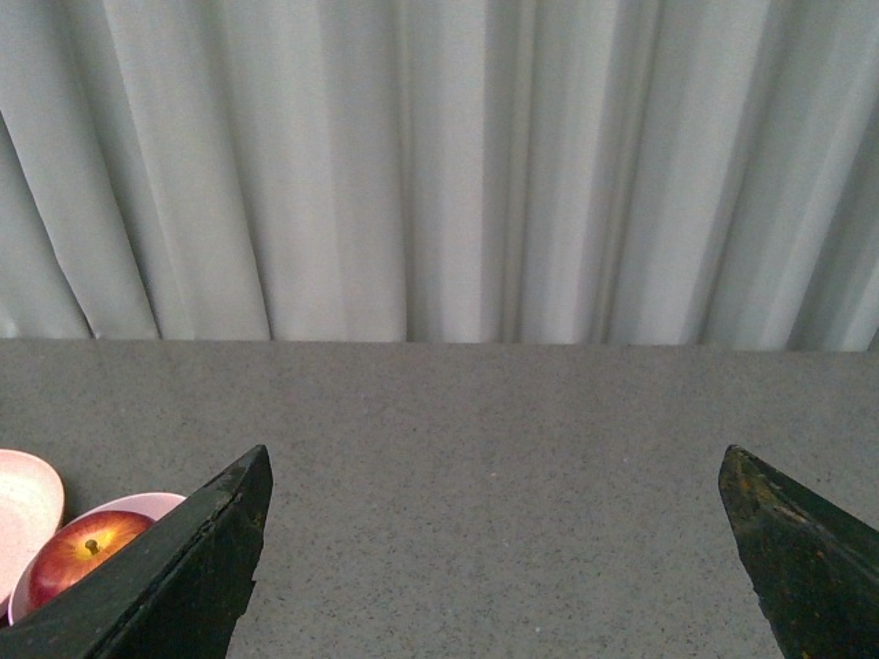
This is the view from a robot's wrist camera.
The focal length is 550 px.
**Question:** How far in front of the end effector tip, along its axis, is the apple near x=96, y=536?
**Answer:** Close to 16.4 centimeters.

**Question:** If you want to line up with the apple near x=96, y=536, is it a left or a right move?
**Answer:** Left.

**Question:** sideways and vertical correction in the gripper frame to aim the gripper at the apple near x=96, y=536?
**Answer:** It's 23.3 centimeters left and 22.1 centimeters down.

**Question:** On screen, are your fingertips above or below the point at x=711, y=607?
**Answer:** The fingertips appear above the point at x=711, y=607 in the camera image.

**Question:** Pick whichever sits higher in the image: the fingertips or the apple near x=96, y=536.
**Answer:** The fingertips are higher in the image.

